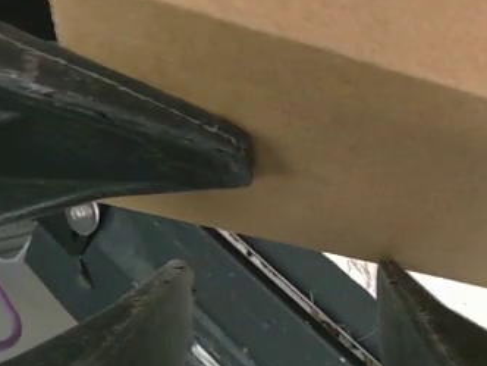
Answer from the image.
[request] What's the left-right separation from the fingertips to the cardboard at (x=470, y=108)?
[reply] Right by 2.8 cm
